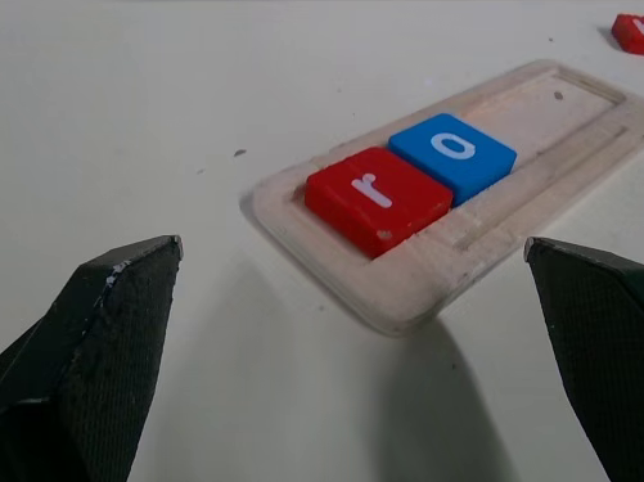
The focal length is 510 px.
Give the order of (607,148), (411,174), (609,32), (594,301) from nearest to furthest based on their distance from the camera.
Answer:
(594,301), (411,174), (607,148), (609,32)

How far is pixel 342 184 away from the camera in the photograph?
0.135 m

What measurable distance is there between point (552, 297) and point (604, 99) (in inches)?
6.45

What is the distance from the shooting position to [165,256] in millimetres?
94

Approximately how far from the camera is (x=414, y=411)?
0.345 feet

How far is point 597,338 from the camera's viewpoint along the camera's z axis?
0.079m

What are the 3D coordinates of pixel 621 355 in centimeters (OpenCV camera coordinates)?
(4.3, 1.6, 7.3)

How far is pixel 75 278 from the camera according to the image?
0.072 m

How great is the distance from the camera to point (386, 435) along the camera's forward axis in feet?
0.333

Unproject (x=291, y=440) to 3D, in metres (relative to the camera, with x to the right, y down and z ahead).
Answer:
(-0.006, 0.039, 0.099)

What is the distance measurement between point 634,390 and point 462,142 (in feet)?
0.334

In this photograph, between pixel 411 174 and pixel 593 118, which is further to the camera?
pixel 593 118

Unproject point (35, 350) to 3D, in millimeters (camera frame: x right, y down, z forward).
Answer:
(-36, 14, 61)

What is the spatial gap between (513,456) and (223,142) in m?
0.123

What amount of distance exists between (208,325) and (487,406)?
63mm

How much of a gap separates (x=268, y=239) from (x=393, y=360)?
1.89 inches

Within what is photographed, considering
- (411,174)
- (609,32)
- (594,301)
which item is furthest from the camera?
(609,32)

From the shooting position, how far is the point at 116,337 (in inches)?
2.78

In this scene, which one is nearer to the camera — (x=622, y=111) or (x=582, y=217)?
(x=582, y=217)

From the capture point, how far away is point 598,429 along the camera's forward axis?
78mm

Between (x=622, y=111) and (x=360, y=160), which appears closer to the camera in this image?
(x=360, y=160)

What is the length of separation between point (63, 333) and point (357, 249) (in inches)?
3.17

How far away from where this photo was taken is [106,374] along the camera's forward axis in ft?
0.221
